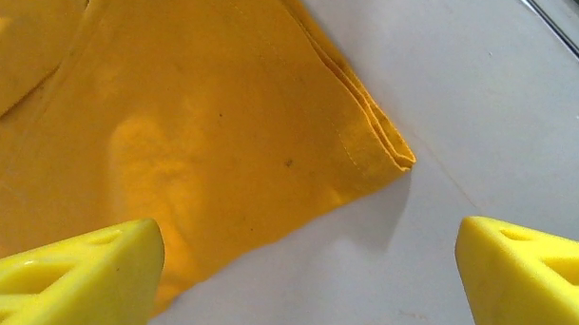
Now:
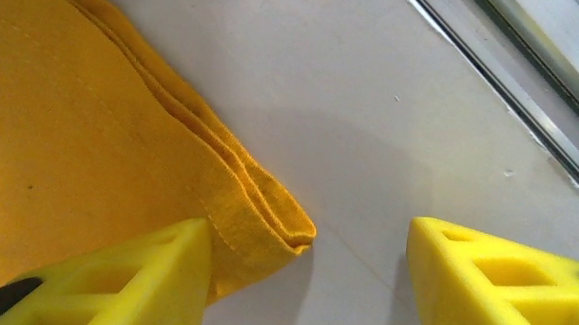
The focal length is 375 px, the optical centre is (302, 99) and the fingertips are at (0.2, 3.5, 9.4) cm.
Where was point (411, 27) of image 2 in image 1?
[505, 2]
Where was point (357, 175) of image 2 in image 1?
[453, 113]
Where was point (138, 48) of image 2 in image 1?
[307, 22]
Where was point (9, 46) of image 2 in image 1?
[229, 19]
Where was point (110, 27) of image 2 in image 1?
[291, 7]
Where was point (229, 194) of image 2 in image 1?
[358, 123]
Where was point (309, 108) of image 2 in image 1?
[421, 62]
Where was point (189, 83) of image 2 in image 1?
[337, 44]
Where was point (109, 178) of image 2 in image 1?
[275, 110]
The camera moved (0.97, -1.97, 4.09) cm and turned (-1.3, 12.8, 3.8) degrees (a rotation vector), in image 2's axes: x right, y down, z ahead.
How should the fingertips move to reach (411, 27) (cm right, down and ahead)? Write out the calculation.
In image 1: (505, 2)
Lens distortion: small
Without the rotation = (505, 2) rotated by (1.3, -12.8, -3.8) degrees = (401, -8)
Parallax in y = -8 − 27 = -35 px
Pixels from centre = -8 − 99 = -107 px
Depth = (focal length × move down − pixels from centre × move ahead) / parallax = (375 × (-1.97) − (-107) × 4.09) / (-35) = (-738.75 − (-437.63)) / (-35) = -301.12 / (-35) = 8.6 cm
Right of the camera = (x − centre x) × depth / focal length = (411 − 302) × 8.6 / 375 = 2.5 cm
Down from the camera = (y − centre y) × depth / focal length = (27 − 99) × 8.6 / 375 = -1.7 cm
From the fingertips = (right, down, depth) − fingertips = (2.5, -1.7, 8.6) − (0.2, 3.5, 9.4) = (2.3, -5.2, -0.8) cm
Is that point where the fingertips would close? no
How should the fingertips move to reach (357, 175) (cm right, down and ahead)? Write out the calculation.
In image 1: (453, 113)
Lens distortion: small
Without the rotation = (453, 113) rotated by (1.3, -12.8, -3.8) degrees = (363, 97)
Parallax in y = 97 − 175 = -78 px
Pixels from centre = 97 − 99 = -2 px
Depth = (focal length × move down − pixels from centre × move ahead) / parallax = (375 × (-1.97) − (-2) × 4.09) / (-78) = (-738.75 − (-8.18)) / (-78) = -730.57 / (-78) = 9.4 cm
Right of the camera = (x − centre x) × depth / focal length = (357 − 302) × 9.4 / 375 = 1.4 cm
Down from the camera = (y − centre y) × depth / focal length = (175 − 99) × 9.4 / 375 = 1.9 cm
From the fingertips = (right, down, depth) − fingertips = (1.4, 1.9, 9.4) − (0.2, 3.5, 9.4) = (1.2, -1.6, 0.0) cm
Is that point where the fingertips would close? maybe
